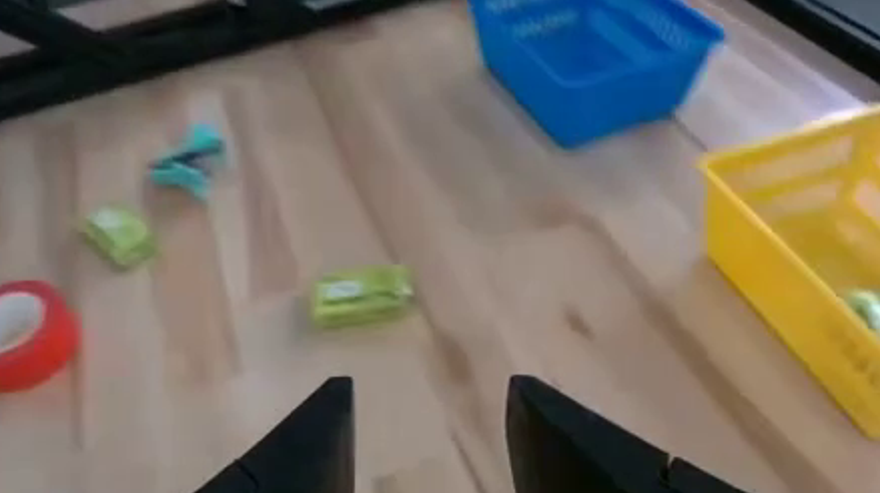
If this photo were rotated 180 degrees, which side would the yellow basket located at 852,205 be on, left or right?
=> Left
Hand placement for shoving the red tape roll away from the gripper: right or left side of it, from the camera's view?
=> Right
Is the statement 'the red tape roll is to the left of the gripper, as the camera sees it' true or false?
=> True
